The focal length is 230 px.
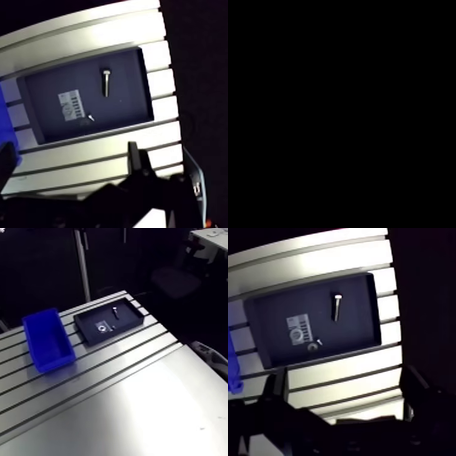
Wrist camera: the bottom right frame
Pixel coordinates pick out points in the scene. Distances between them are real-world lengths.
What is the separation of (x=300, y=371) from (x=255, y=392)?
101 millimetres

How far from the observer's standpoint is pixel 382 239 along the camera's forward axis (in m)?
0.372

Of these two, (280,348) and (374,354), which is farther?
(374,354)

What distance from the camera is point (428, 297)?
1.483 meters

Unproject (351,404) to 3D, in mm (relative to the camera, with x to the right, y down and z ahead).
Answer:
(22, 130, 478)

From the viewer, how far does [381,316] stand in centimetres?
41.9

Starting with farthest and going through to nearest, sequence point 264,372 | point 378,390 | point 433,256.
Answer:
point 433,256, point 378,390, point 264,372

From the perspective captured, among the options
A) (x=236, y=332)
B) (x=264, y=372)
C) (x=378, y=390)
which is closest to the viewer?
(x=236, y=332)

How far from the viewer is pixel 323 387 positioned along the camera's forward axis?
0.451 m

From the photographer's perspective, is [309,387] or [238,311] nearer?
[238,311]

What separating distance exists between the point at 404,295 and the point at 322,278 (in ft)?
3.843

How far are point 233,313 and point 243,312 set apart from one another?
1.8cm

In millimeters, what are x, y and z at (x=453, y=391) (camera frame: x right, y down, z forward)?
(994, 420, 1842)

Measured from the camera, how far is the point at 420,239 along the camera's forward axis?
133.6 cm

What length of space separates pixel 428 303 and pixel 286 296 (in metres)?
1.337

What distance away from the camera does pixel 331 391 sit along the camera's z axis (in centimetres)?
45.7

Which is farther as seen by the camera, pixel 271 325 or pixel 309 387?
pixel 309 387

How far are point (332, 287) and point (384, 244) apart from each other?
12.0 centimetres

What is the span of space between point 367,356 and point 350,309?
10.1 cm

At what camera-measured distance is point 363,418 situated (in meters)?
0.486

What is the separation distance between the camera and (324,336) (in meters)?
0.404

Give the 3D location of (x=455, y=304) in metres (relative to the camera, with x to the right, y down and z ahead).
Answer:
(0.836, -0.268, 1.546)

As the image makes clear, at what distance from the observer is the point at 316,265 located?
0.364 meters
